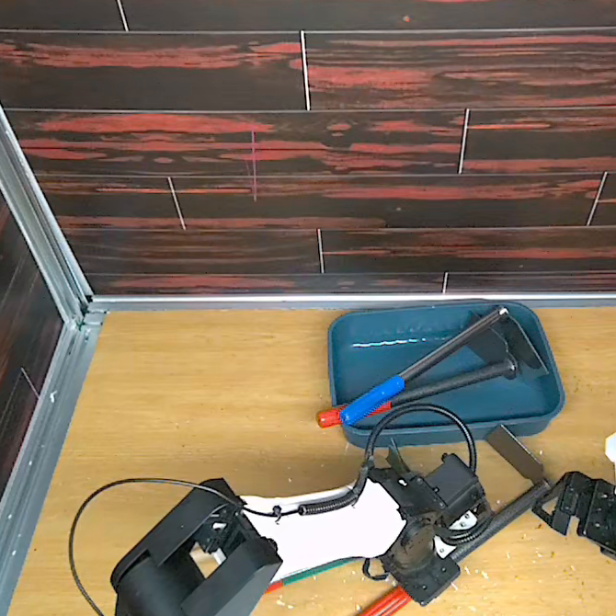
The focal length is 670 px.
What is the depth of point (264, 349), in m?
1.17
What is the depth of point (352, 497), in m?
0.60
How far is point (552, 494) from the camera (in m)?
0.76
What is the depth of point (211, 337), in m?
1.19
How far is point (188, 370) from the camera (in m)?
1.15
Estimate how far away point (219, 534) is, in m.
0.54
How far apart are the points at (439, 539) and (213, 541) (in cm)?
33.4
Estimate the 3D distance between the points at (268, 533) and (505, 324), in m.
0.68
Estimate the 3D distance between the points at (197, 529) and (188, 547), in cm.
1.6
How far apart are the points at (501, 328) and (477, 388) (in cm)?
10.6
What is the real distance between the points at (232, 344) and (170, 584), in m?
0.71
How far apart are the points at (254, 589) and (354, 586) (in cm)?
44.2
